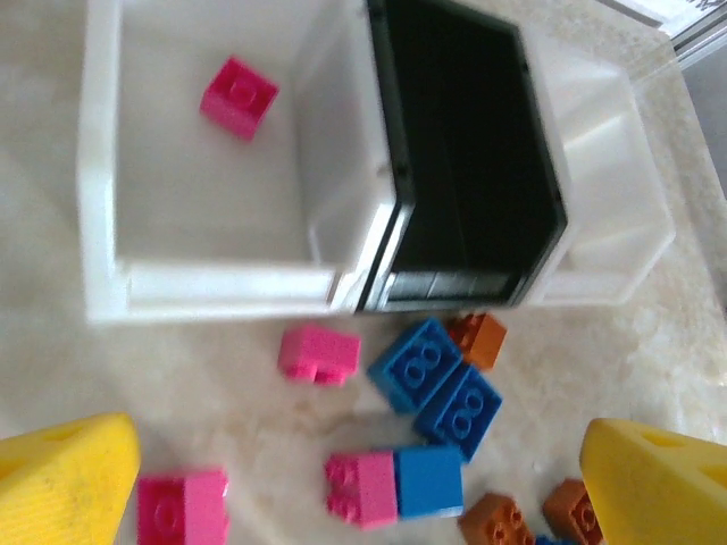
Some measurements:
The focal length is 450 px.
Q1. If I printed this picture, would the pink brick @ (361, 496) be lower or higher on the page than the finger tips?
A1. In the picture, the pink brick @ (361, 496) appears lower than the finger tips.

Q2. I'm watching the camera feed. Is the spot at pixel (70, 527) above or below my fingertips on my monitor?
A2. The spot at pixel (70, 527) appears below the fingertips in the picture.

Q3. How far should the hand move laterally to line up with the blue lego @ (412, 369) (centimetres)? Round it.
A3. That's 3 cm to the right.

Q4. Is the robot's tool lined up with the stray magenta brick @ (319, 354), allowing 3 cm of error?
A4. No.

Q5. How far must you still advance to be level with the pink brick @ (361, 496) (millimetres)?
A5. About 71 mm.

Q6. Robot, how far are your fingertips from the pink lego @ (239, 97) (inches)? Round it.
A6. It measures 8 in.

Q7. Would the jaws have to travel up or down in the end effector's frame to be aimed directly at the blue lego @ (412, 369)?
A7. In the tool frame, pointing straight at the blue lego @ (412, 369) requires the gripper to move down.

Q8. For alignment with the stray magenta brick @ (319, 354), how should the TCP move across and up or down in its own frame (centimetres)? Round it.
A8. The gripper should go 2 cm to the left and 6 cm down.

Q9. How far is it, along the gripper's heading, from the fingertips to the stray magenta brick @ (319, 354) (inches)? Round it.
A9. 4 in along the approach axis.

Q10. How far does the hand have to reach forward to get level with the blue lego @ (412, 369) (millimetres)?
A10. The blue lego @ (412, 369) is 137 mm ahead.

